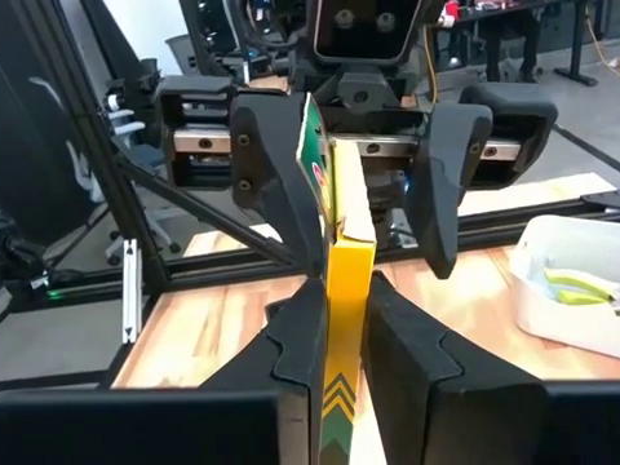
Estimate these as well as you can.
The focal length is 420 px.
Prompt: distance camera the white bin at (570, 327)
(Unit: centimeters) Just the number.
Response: 43.2

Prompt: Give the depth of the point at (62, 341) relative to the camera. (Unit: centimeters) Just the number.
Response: 213.6

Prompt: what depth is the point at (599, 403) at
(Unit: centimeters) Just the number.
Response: 3.6

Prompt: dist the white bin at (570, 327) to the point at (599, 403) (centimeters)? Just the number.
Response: 47.2

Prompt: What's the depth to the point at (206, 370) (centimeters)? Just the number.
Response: 52.5

